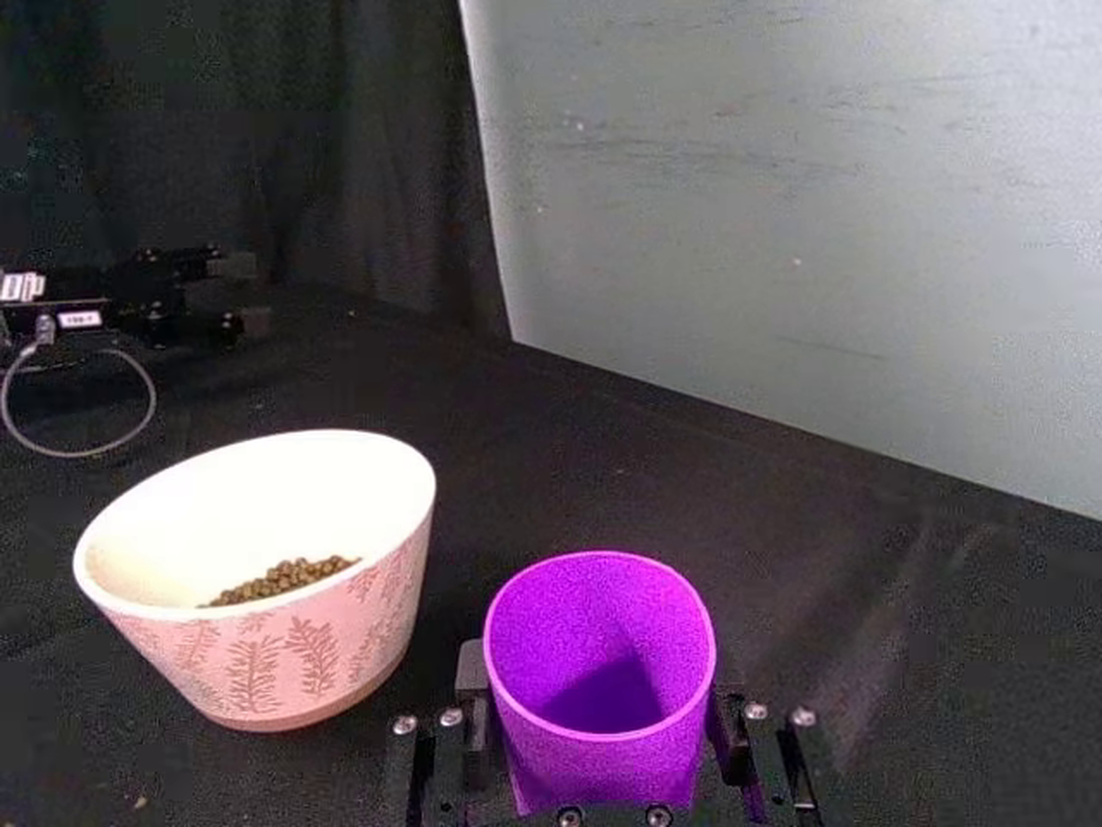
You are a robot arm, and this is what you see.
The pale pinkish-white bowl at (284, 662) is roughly 0.128 meters across.
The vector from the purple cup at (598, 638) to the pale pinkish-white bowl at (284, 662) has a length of 0.121 meters.
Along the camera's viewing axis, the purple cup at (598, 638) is 0.167 meters out.
